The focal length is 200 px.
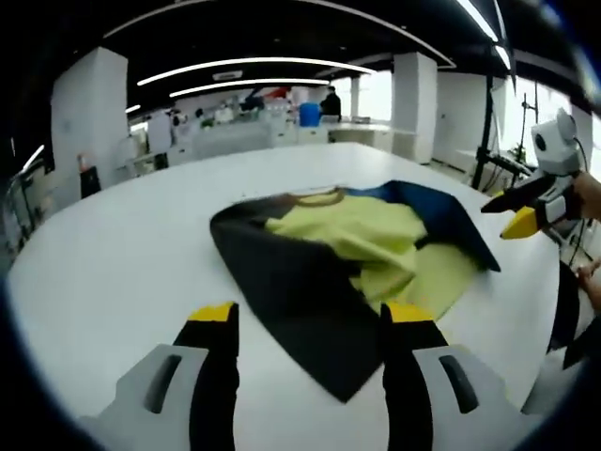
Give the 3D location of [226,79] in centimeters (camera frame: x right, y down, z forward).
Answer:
(-243.9, -424.4, 446.1)

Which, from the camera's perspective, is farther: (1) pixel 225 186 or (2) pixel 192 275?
(1) pixel 225 186

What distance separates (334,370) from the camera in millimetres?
131

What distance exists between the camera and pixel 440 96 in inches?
127.90

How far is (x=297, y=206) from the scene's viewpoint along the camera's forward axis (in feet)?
1.250

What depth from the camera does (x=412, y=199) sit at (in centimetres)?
32.4

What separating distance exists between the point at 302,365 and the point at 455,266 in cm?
23.9

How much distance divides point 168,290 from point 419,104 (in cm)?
443.1

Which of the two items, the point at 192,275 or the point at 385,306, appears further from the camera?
the point at 192,275

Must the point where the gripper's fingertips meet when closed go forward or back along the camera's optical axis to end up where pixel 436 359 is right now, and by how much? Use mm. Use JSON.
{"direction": "back", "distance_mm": 73}

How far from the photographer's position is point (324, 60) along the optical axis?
3.965 meters

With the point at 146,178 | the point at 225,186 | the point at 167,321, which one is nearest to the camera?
the point at 167,321

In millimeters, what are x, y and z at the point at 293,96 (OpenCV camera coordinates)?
(-450, -3730, 5088)

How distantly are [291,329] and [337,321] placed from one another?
0.045 m

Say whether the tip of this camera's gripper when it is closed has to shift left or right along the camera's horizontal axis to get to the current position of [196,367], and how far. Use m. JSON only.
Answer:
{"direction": "left", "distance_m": 0.035}

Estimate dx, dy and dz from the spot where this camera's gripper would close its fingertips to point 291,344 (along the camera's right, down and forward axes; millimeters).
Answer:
(-13, 60, 31)

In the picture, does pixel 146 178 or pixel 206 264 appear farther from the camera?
pixel 146 178

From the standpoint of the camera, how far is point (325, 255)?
20.2cm

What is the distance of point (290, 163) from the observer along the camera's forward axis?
2.277ft

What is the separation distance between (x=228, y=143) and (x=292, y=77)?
5.907 metres

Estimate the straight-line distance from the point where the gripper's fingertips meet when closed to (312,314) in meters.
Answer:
0.071

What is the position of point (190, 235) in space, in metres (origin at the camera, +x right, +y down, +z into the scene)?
(-0.210, 0.024, 0.309)

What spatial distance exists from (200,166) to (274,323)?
799 mm

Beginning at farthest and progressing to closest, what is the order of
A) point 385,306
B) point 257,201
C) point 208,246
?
point 257,201 → point 208,246 → point 385,306

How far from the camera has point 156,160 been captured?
1.892 m

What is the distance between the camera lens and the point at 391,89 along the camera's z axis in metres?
3.957

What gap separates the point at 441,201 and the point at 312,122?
8.375 ft
